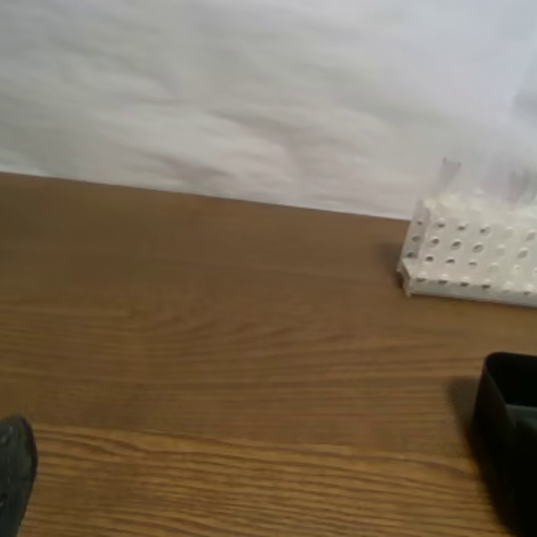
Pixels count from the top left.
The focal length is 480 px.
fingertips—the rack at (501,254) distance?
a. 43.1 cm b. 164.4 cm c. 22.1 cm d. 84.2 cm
a
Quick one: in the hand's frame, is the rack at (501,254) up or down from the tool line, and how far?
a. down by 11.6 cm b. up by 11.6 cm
a
